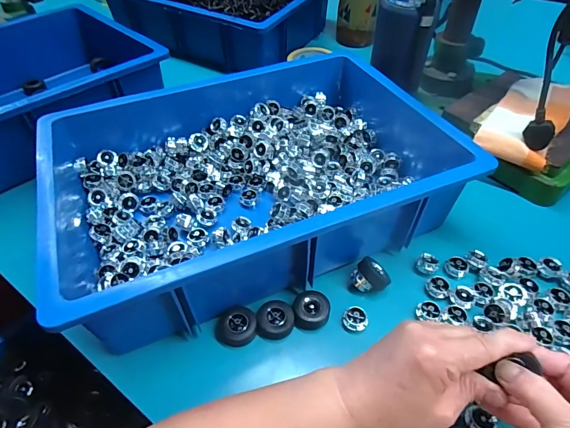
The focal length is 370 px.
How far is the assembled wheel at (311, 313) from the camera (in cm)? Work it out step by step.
Edge pixels: (310, 290), (310, 330)
Real span ~ 4.2 cm
Span in the image = 330 - 290 = 40 px
Depth = focal length * real span / span in the image = 370 * 4.2 / 40 = 38.9 cm
